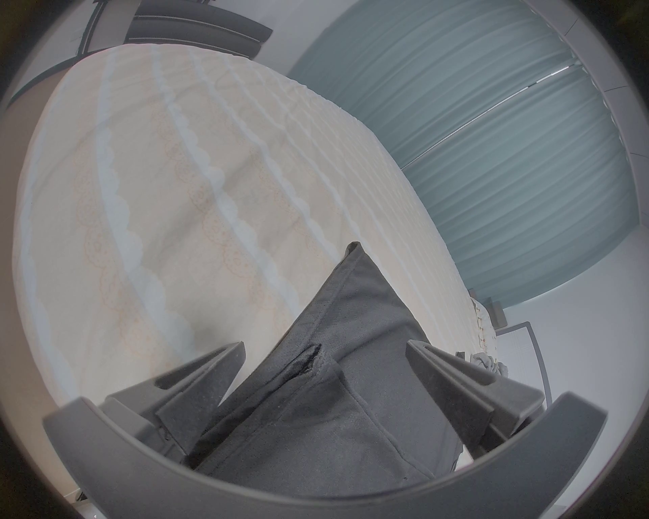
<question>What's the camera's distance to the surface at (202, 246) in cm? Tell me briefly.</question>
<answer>10.4 cm or so.</answer>
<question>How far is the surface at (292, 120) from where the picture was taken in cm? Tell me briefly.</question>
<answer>Close to 27.4 cm.</answer>
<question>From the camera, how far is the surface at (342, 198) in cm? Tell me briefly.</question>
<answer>26.3 cm from the camera.</answer>
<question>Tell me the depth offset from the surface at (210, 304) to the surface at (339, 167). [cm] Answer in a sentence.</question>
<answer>It's 21.5 cm farther away.</answer>
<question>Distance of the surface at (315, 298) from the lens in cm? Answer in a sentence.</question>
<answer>The camera is 15.2 cm from the surface at (315, 298).</answer>
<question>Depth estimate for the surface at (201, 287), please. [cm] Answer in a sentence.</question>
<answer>It's roughly 9.5 cm from the lens.</answer>
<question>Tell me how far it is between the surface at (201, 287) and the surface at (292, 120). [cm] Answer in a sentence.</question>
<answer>I get 33.0 cm.</answer>
